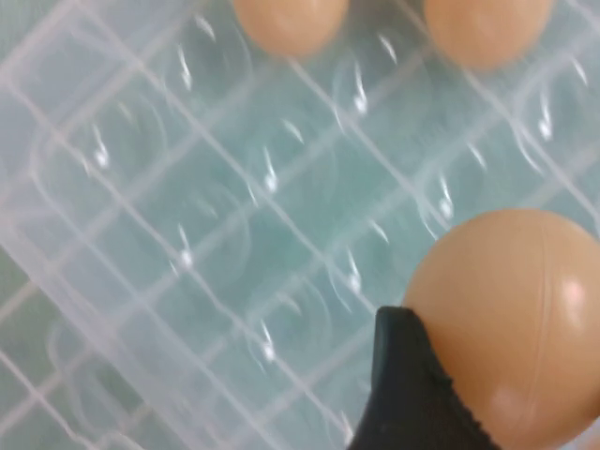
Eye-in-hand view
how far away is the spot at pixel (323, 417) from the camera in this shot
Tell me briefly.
The spot at pixel (323, 417) sits about 26.1 centimetres away.
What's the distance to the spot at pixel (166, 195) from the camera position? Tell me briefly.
Estimated at 25.7 centimetres.
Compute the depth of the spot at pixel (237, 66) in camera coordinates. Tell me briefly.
24.7 centimetres, roughly.
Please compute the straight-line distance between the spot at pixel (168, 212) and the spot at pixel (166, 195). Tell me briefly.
Just about 0.8 centimetres.
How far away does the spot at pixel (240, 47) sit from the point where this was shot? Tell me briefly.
Close to 24.6 centimetres.
